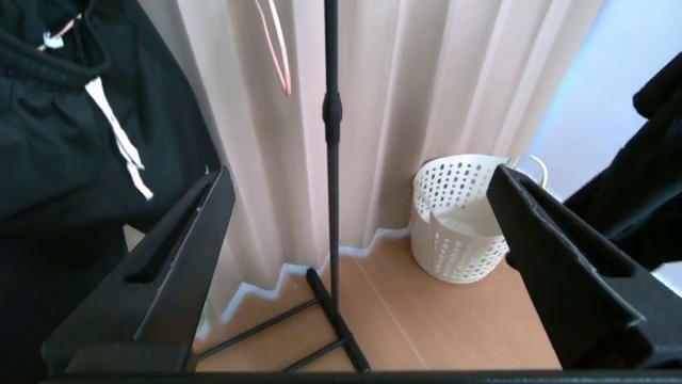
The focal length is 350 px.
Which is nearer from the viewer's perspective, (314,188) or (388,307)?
(314,188)

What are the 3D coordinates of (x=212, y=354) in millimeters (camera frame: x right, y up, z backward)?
(-393, -517, -1103)

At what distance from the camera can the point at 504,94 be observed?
115.1 cm

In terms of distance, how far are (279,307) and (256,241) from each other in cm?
33.8

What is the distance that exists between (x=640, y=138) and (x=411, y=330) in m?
0.881

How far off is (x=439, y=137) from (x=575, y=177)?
0.596 m

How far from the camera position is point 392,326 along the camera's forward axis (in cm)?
116.8

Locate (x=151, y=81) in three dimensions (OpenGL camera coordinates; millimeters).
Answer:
(-298, 178, -563)

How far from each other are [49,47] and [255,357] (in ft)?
3.270

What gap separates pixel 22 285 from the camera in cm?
34.6

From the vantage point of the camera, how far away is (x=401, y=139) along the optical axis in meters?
1.093

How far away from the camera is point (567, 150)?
1324mm

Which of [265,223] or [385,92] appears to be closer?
[385,92]

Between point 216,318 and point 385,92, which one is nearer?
point 385,92

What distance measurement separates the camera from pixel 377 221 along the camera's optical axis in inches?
53.21

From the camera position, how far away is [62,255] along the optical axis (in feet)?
1.384

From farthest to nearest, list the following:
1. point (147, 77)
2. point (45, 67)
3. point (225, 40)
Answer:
point (225, 40) → point (147, 77) → point (45, 67)

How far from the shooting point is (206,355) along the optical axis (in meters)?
1.097

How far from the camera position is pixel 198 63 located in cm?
62.1

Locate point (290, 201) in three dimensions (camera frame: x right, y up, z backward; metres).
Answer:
(-0.136, -0.028, -1.032)

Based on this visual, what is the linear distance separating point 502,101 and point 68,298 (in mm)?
1240

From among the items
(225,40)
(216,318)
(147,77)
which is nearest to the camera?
(147,77)

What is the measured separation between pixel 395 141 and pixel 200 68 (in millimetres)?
639
